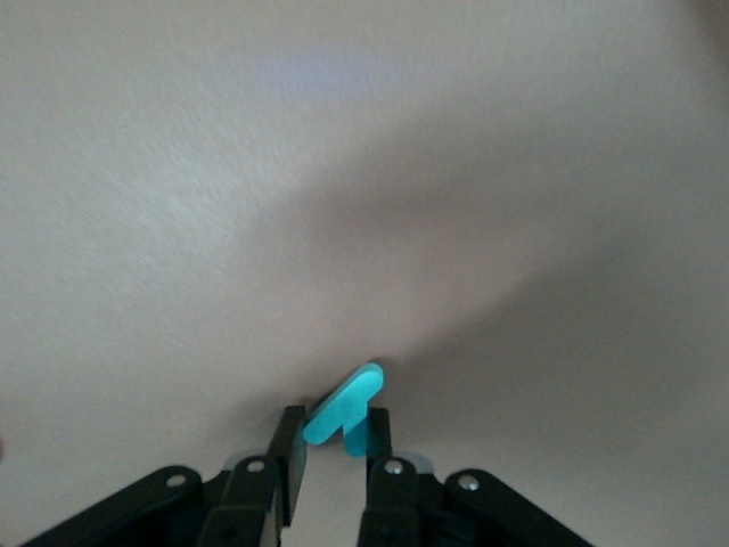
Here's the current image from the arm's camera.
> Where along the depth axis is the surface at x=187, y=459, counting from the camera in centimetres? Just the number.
16.9
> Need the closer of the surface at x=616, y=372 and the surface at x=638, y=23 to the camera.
surface at x=638, y=23
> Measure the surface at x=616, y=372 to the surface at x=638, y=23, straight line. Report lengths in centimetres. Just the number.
11.7
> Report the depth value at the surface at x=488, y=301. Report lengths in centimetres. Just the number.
15.6
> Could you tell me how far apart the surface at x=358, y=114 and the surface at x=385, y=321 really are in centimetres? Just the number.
7.1
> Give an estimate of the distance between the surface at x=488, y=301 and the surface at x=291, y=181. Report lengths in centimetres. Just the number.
8.0
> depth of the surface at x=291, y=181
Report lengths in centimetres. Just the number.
14.9
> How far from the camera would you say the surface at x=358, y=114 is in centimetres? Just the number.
14.5
